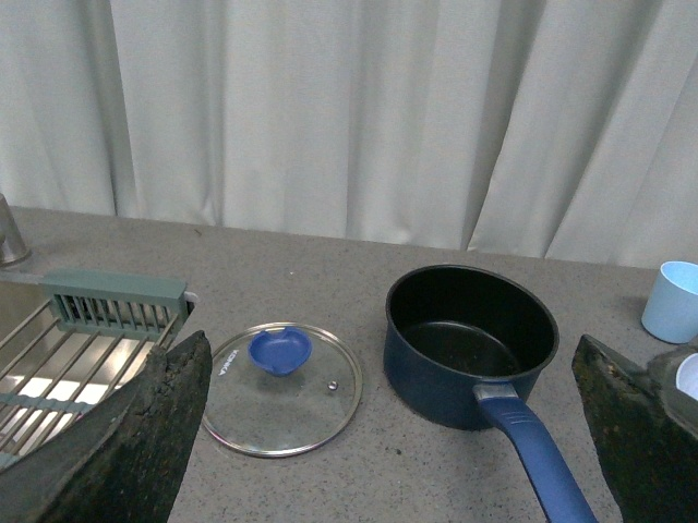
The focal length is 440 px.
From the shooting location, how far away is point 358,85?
0.59 metres

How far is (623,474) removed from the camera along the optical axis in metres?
0.08

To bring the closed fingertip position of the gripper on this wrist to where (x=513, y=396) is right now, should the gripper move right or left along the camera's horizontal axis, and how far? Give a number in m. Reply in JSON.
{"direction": "right", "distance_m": 0.128}

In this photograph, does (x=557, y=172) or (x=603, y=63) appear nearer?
(x=603, y=63)

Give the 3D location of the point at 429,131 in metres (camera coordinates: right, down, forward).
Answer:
(0.111, -0.189, 0.597)

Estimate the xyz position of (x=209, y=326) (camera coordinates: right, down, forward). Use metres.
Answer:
(-0.168, 0.070, 0.528)

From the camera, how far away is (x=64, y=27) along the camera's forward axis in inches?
22.63

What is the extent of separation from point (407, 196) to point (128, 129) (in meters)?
0.44

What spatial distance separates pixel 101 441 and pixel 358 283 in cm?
55.2

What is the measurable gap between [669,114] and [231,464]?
2.155 feet

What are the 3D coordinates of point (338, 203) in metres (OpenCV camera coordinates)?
(-0.015, -0.102, 0.681)

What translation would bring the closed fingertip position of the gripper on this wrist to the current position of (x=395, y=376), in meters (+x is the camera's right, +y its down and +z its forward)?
(0.037, 0.091, 0.339)

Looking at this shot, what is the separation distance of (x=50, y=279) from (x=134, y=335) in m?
0.13

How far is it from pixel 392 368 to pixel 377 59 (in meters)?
0.40

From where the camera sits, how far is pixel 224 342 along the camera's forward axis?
0.49 m

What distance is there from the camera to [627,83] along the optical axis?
53.7 centimetres

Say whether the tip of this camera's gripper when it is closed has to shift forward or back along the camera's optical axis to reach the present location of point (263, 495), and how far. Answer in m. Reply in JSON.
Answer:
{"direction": "forward", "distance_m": 0.254}

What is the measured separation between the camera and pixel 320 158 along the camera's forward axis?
0.64 meters

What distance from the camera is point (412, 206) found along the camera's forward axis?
67.3 cm

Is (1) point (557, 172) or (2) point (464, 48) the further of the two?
(1) point (557, 172)

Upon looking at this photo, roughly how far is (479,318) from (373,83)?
1.118 feet

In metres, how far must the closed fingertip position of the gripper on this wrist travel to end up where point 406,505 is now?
0.31

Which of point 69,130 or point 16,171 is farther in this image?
point 16,171

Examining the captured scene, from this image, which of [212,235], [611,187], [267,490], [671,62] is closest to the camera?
[267,490]

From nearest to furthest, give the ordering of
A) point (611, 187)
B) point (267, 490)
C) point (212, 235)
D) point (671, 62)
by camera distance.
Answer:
point (267, 490)
point (671, 62)
point (611, 187)
point (212, 235)

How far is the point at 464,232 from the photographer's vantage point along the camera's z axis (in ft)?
2.28

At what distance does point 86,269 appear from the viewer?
0.61 metres
